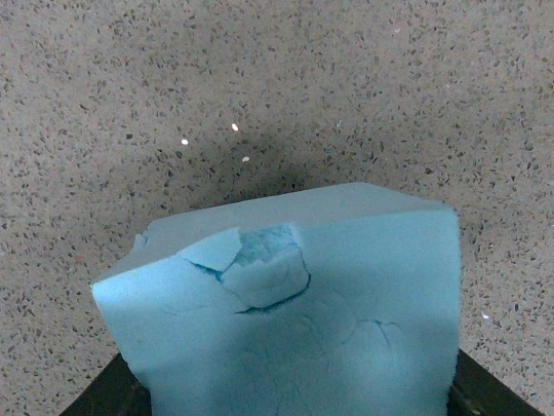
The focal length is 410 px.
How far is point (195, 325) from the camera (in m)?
0.07
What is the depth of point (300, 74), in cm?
19.2
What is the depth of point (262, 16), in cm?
19.1
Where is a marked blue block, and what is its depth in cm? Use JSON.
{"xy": [284, 325], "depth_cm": 7.0}
